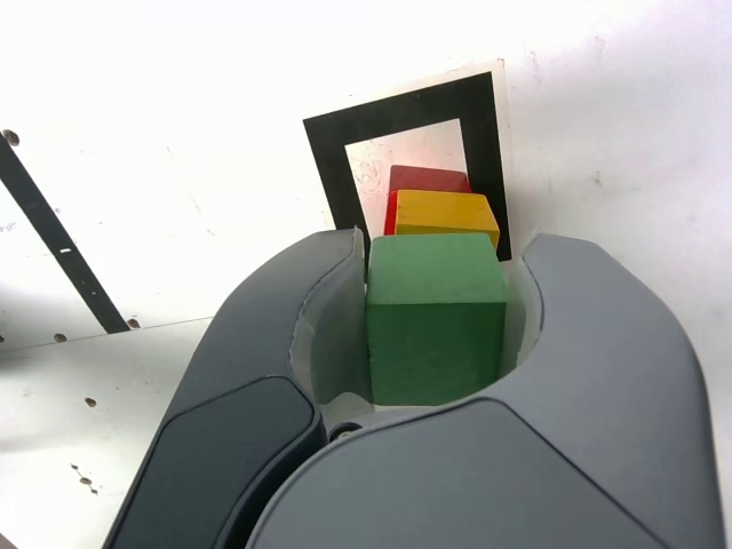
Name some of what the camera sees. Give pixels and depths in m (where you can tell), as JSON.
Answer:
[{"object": "green cube", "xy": [435, 315]}, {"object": "yellow cube", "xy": [446, 213]}, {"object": "red cube", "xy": [426, 178], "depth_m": 0.242}]

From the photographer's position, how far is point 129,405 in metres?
0.364

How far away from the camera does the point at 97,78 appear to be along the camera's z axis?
234 millimetres

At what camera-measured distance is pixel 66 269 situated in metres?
0.298

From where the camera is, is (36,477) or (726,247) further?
(36,477)

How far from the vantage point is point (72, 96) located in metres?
0.240

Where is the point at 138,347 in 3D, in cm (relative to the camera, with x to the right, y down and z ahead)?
(-16.6, 5.3, 32.9)

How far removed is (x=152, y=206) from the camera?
26.9 cm

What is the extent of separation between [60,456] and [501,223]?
17.26 inches

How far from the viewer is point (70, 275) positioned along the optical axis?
0.300 m

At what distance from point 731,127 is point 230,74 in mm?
253

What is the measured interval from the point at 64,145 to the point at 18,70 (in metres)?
0.041

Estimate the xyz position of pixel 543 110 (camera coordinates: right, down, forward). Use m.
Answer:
(0.091, -0.083, 0.223)

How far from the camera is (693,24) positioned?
20.0 cm

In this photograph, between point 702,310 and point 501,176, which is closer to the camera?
point 501,176

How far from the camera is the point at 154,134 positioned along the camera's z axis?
9.70 inches

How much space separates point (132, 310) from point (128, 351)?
0.041 metres

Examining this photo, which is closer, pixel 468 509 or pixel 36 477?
pixel 468 509
